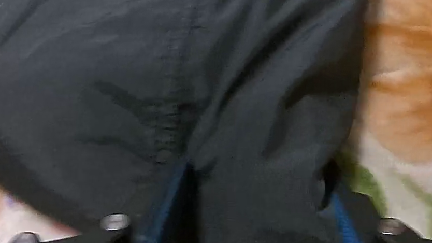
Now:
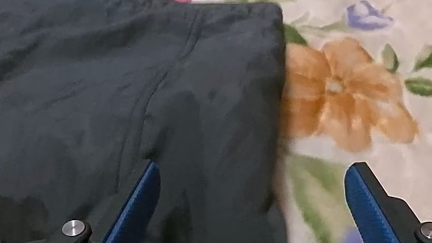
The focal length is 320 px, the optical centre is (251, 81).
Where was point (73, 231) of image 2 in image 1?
on the gripper
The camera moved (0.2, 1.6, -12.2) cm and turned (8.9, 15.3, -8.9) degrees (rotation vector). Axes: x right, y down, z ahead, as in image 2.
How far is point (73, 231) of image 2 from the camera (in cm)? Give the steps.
Same point in image 1: it moves with the camera, so can't triangulate
Depth ≈ 6.7 cm
